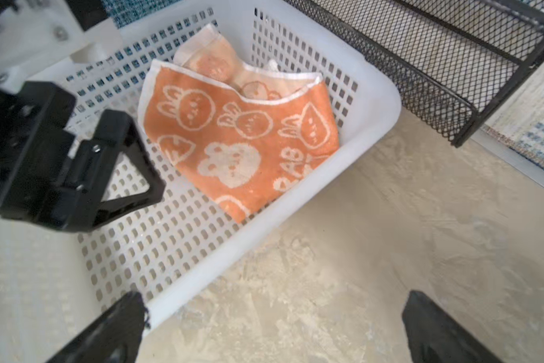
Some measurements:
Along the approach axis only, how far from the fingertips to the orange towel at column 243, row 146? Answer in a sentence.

In the gripper's forward direction, the gap from the tips to the orange towel at column 243, row 146 measures 7.7 in.

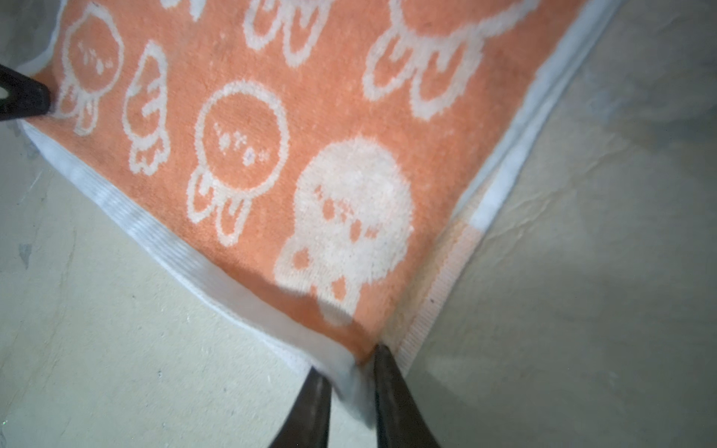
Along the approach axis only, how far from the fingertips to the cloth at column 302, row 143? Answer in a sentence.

In the gripper's forward direction, the gap from the tips to the cloth at column 302, row 143 measures 1.7 in.

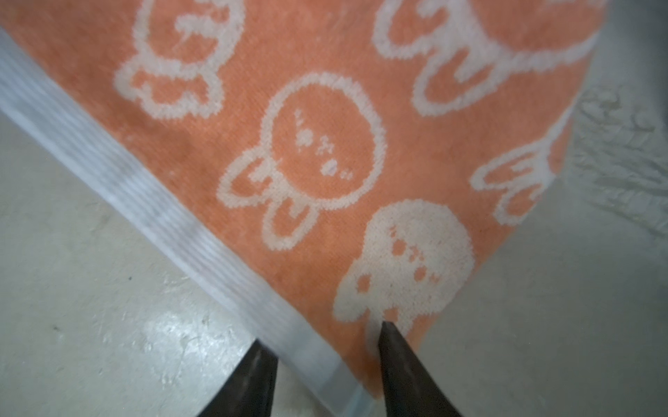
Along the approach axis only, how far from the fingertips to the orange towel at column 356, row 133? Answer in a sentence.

In the gripper's forward direction, the gap from the tips to the orange towel at column 356, row 133 measures 1.5 in.

